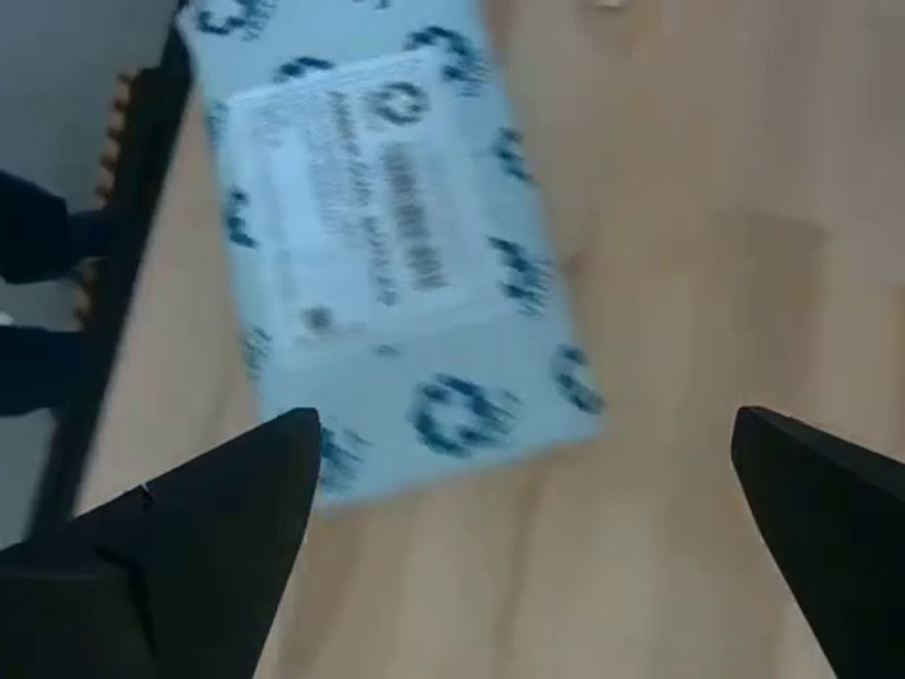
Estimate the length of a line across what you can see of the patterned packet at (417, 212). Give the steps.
True size: about 10.7 cm
Edges: (230, 266), (533, 180)
Apparent size = sqrt((533 - 230)^2 + (266 - 180)^2) = 315 px
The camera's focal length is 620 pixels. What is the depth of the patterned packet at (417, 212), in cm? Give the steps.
Distance = focal length * true size / apparent size = 620 * 10.7 / 315 = 21.1 cm
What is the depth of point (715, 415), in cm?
22.3
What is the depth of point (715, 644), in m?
0.211
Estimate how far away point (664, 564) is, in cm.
21.7
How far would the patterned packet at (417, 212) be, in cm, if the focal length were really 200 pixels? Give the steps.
Distance = focal length * true size / apparent size = 200 * 10.7 / 315 = 6.8 cm
